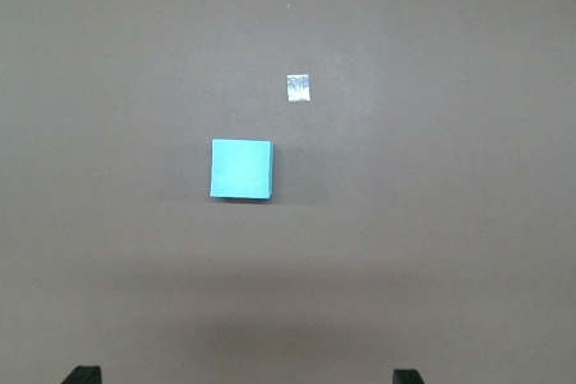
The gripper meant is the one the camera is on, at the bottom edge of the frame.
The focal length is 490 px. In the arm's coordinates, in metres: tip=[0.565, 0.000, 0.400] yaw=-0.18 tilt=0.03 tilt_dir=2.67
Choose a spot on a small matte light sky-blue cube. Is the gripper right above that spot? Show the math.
Small matte light sky-blue cube: pixel (240, 162)
Where the gripper would land: (280, 217)
Gap right in the image ≈ -0.038 m
Gap up in the image ≈ 0.066 m
Image right, in the arm's axes = (cos(yaw), sin(yaw)) = (cos(-0.18), sin(-0.18)) = (0.984, -0.179)
Image up, in the arm's axes = (-sin(yaw), cos(yaw)) = (0.179, 0.984)
Move = gap right × image right + gap up × image up = -0.038 × (0.984, -0.179) + 0.066 × (0.179, 0.984) = (-0.026, 0.072) m
Target = tip + move = (0.565, 0.000) + (-0.026, 0.072) = (0.539, 0.072) m
Distance to move = √((-0.026)² + 0.072²) = 0.077 m
Lined up (within 0.02 m)? 0.077 ≥ 0.02, so no
